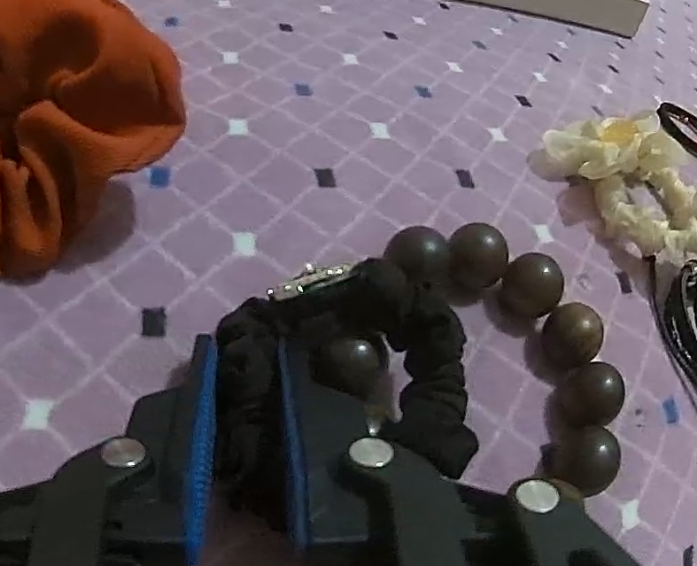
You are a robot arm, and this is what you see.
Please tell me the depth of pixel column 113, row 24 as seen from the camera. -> about 10.5 cm
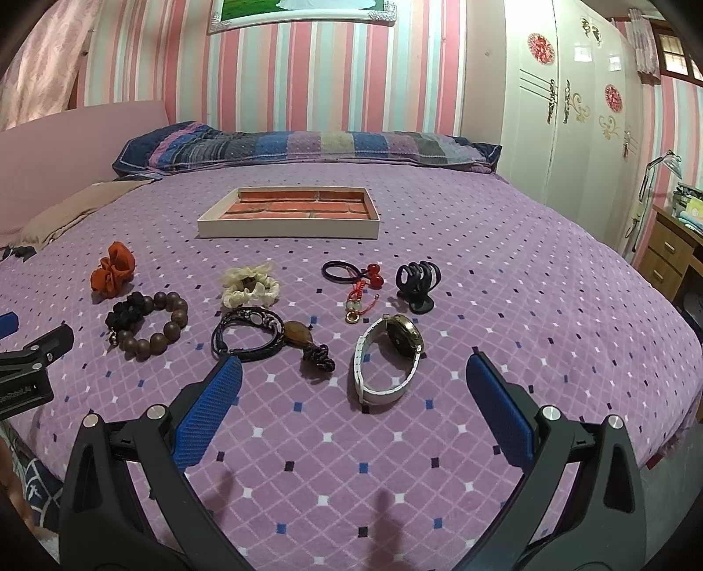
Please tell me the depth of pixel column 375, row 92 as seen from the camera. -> about 154.9 cm
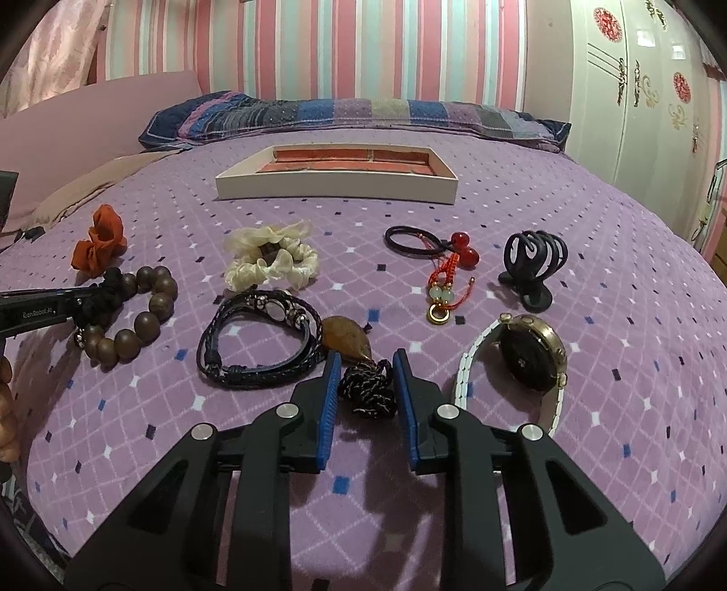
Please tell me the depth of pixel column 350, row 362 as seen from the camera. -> about 13.9 cm
